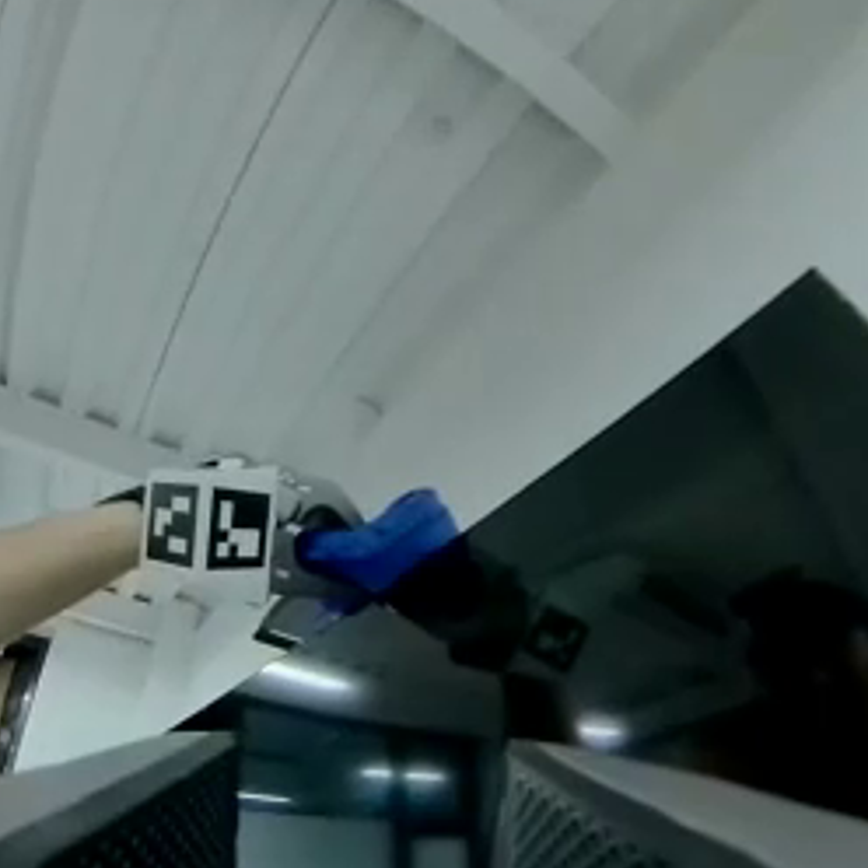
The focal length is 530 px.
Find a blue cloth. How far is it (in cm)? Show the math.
Location: (383, 547)
Opposite edges: (314, 576), (454, 522)
Size in the image = √((454 − 314)² + (576 − 522)²) = 150 px
Real size ≈ 12.9 cm
Depth = focal length × real size / size in the image = 530 × 12.9 / 150 = 45.6 cm
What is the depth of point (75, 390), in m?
1.832
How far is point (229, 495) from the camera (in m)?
0.330
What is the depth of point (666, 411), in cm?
27.6
